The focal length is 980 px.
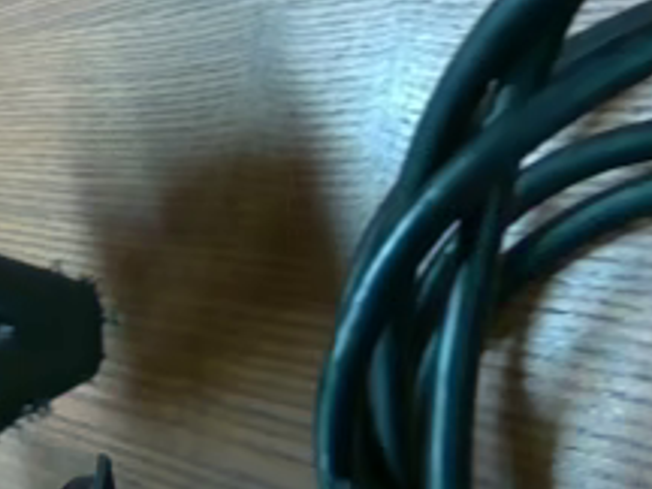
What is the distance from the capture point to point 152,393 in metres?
0.204

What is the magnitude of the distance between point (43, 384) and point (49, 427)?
2.82 inches

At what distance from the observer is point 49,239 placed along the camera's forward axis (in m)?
0.239

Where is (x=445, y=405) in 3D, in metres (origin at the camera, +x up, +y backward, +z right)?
(-0.021, -0.130, 0.015)

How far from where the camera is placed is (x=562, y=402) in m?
0.147

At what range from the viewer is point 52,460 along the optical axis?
0.222 m

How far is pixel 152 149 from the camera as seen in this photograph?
218mm

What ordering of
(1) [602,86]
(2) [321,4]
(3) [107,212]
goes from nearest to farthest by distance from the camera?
(1) [602,86], (2) [321,4], (3) [107,212]

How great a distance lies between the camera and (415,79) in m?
0.174

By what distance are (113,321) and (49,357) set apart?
0.190 ft

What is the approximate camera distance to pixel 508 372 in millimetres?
153

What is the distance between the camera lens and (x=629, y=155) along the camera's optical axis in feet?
0.454

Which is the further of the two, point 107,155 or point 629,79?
point 107,155

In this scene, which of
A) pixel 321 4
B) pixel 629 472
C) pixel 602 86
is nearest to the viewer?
pixel 602 86

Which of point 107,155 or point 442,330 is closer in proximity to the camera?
point 442,330

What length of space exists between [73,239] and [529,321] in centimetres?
12.2

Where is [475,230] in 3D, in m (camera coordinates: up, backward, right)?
(0.002, -0.126, 0.018)

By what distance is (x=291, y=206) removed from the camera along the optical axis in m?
0.188

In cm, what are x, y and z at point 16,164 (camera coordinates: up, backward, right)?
(2.1, -25.5, -8.3)

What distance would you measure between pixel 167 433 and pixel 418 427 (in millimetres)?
80

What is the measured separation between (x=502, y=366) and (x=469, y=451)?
0.98 inches

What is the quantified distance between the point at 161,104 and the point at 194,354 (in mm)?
59

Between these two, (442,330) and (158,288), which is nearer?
(442,330)
